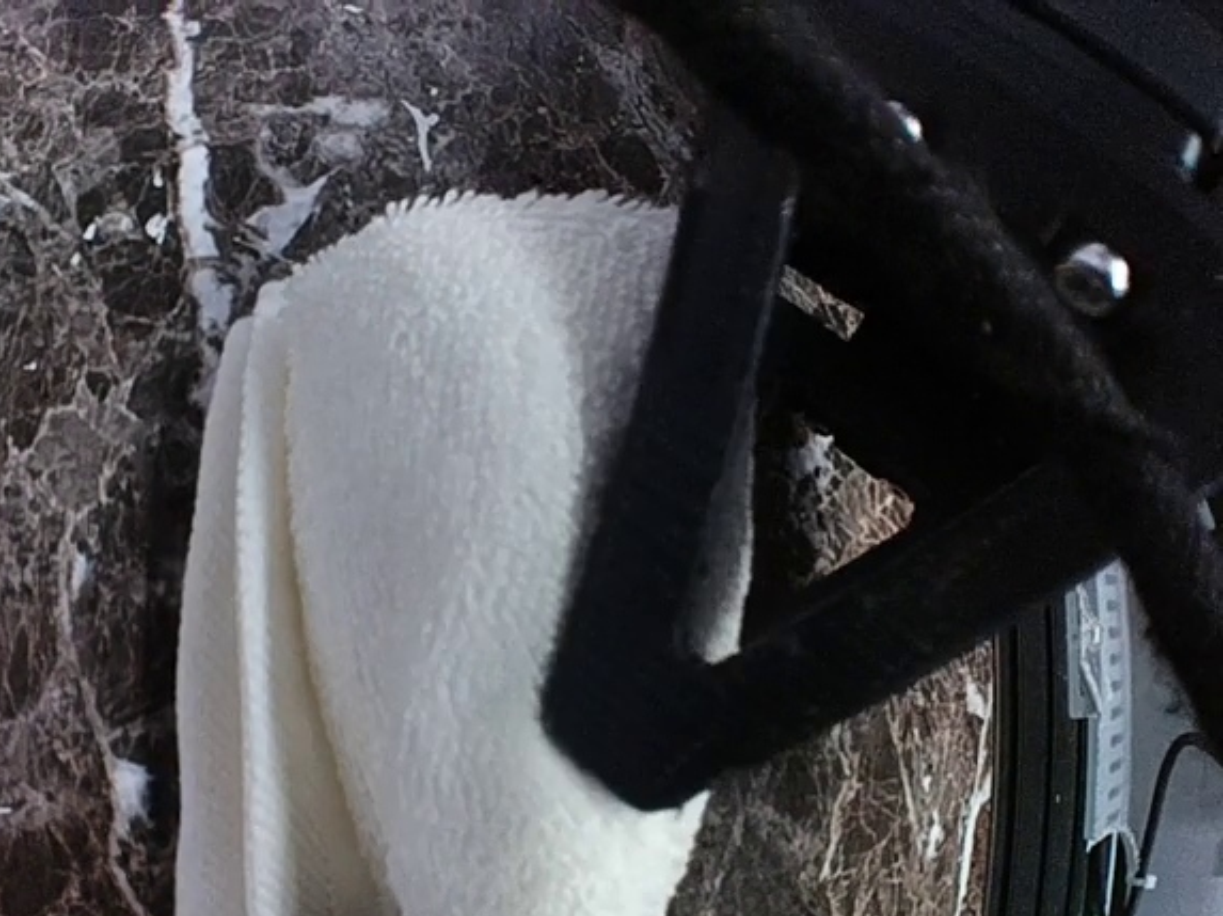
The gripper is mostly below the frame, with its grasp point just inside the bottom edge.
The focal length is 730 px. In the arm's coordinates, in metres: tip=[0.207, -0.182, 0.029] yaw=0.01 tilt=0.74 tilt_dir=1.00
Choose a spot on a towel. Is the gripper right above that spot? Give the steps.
Towel: pixel (423, 396)
Where the gripper would land: (539, 903)
Offset right in the picture ≈ -0.023 m
Offset up in the picture ≈ 0.062 m
Picture right, in the arm's axes = (cos(yaw), sin(yaw)) = (cos(0.01), sin(0.01)) = (1.000, 0.010)
Picture up, in the arm's axes = (-sin(yaw), cos(yaw)) = (-0.010, 1.000)
Move = offset right × picture right + offset up × picture up = -0.023 × (1.000, 0.010) + 0.062 × (-0.010, 1.000) = (-0.024, 0.062) m
New position = tip + move = (0.207, -0.182) + (-0.024, 0.062) = (0.183, -0.120) m
Length of the move = √((-0.024)² + 0.062²) = 0.066 m
Lined up (within 0.02 m)? 0.066 ≥ 0.02, so no
